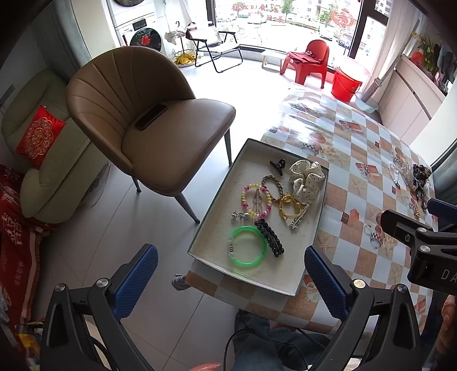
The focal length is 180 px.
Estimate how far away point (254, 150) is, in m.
0.42
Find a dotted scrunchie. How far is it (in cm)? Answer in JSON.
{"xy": [306, 181], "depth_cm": 35.4}
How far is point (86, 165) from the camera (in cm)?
86.0
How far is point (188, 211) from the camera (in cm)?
78.9
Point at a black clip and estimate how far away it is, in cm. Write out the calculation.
Location: (269, 237)
Edge pixels: (258, 219), (281, 254)
Apparent size = sqrt((281 - 258)^2 + (254 - 219)^2) = 42 px
True size ≈ 8.1 cm
Depth = focal length * true size / apparent size = 180 * 8.1 / 42 = 34.7 cm
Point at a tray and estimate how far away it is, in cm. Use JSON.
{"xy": [213, 225], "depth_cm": 35.2}
